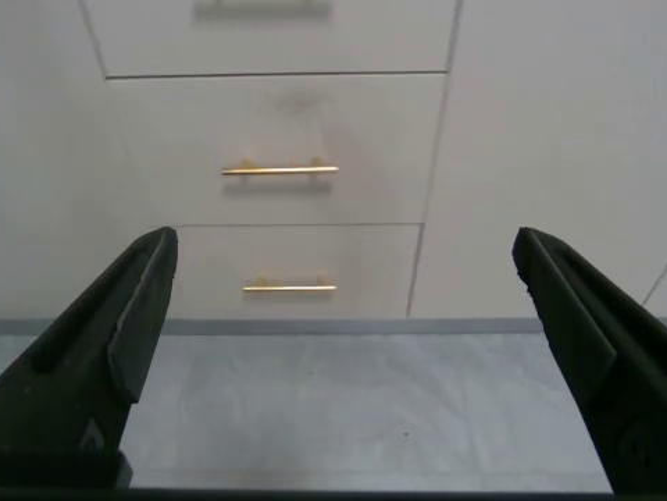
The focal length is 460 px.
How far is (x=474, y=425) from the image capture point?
75.4cm

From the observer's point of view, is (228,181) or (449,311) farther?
(449,311)

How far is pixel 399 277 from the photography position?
782 mm

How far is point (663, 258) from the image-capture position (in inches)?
30.31

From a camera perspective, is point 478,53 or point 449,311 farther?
point 449,311

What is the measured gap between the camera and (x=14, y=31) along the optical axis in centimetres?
48.6

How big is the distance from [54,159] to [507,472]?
0.816m

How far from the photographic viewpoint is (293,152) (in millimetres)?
605

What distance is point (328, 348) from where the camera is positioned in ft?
2.828

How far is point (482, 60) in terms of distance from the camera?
0.533 meters

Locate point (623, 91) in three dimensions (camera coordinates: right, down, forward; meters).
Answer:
(0.354, -0.195, 0.566)

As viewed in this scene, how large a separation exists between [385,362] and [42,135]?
2.144 feet

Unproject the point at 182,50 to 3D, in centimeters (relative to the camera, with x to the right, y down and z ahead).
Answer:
(-17.3, -22.8, 50.8)

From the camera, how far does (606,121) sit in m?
0.594

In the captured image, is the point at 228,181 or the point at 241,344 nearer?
the point at 228,181

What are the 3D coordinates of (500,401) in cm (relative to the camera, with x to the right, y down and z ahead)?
(28.6, 25.9, 78.9)

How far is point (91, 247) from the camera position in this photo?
2.340 feet

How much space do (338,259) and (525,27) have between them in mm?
410

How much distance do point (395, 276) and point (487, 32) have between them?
0.398 m

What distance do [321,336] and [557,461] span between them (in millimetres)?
442

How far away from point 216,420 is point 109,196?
404 mm
